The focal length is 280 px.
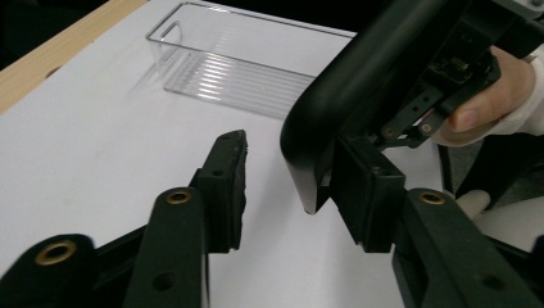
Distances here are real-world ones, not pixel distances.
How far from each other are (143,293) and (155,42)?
1.030 ft

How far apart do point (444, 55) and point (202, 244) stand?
0.187 m

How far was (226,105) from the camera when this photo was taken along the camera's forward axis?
13.91 inches

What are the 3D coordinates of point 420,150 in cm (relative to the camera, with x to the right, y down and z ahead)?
(17.8, -0.4, 33.4)

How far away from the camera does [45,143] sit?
11.75 inches

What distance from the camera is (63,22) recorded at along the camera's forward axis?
31.67 inches

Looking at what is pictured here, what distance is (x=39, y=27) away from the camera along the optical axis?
2.538 feet

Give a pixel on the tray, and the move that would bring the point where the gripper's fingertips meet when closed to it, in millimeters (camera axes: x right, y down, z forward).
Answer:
(231, 63), offset (-54, -101, 192)

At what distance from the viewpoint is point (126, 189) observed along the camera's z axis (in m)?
0.273

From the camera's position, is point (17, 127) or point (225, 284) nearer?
point (225, 284)

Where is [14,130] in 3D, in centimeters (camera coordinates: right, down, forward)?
(-28.4, -2.6, 30.5)

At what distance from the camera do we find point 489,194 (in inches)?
16.77

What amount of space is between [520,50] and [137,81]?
0.384m

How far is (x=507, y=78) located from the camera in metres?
0.178

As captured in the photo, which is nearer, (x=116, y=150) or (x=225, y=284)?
(x=225, y=284)

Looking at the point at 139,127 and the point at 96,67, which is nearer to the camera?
the point at 139,127

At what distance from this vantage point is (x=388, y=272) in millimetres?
244

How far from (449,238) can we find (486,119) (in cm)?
16.3
